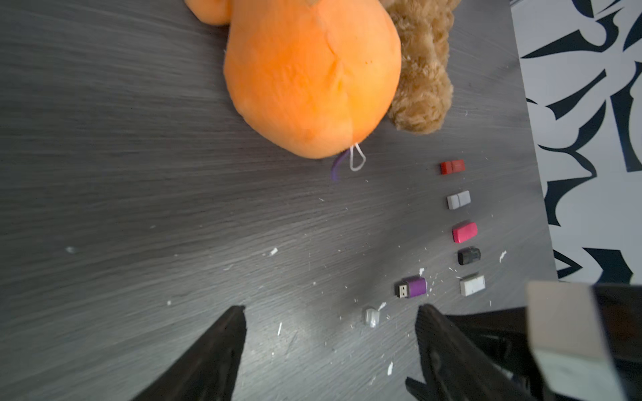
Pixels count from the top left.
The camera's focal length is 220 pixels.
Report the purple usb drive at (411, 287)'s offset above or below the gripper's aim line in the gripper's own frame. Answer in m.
0.115 meters down.

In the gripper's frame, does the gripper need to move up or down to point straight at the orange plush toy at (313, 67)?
Up.

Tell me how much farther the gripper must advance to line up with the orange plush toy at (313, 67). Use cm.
7.3 centimeters.

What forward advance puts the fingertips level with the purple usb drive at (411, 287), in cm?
11.8 centimeters.

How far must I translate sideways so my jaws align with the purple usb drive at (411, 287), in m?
0.095 meters right.

